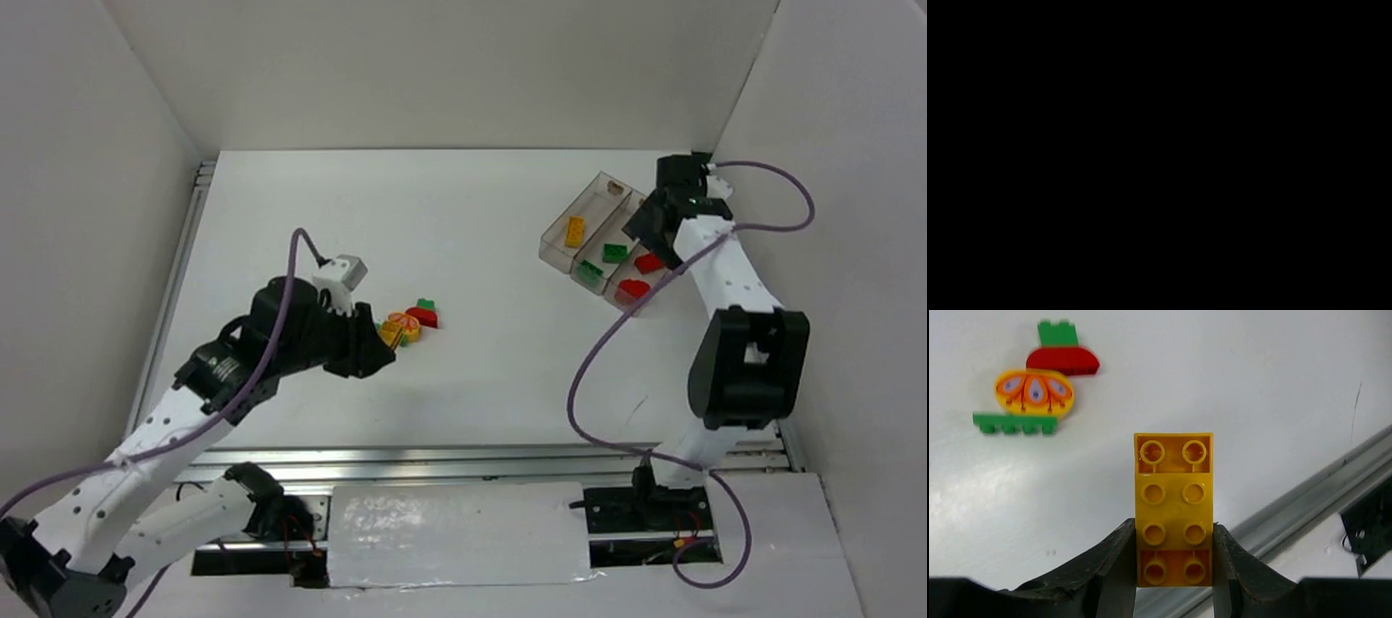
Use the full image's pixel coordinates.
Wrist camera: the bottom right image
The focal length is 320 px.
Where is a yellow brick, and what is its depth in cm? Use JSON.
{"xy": [1174, 509], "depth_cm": 13.2}
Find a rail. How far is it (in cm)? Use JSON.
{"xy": [1350, 470], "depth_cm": 50.8}
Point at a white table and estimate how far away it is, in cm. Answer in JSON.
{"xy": [1293, 369], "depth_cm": 43.0}
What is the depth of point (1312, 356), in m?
0.443
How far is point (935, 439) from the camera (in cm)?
26.7
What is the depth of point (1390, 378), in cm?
51.7
